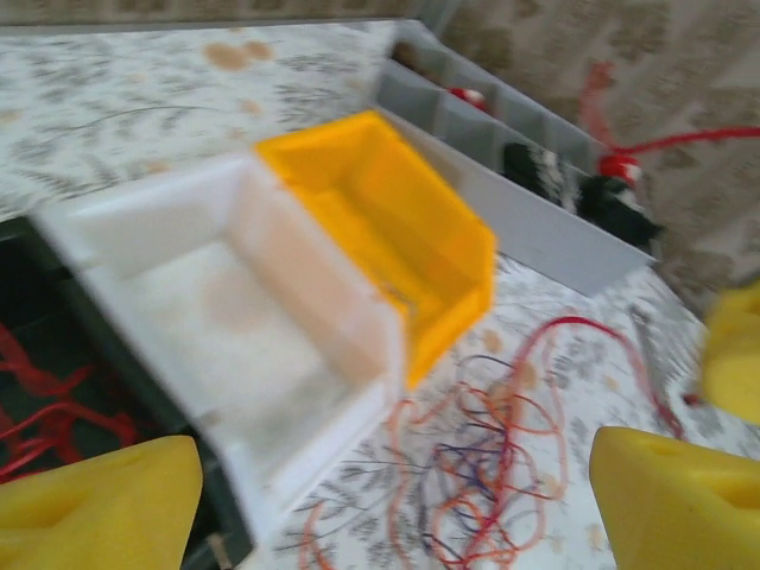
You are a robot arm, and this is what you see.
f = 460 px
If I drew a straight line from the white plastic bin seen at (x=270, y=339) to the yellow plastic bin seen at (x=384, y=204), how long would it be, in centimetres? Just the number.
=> 14.4
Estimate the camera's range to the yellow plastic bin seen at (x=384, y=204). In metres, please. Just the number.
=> 0.376
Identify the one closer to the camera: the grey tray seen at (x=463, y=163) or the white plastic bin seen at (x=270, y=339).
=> white plastic bin
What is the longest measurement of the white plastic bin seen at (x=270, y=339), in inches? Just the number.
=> 7.1
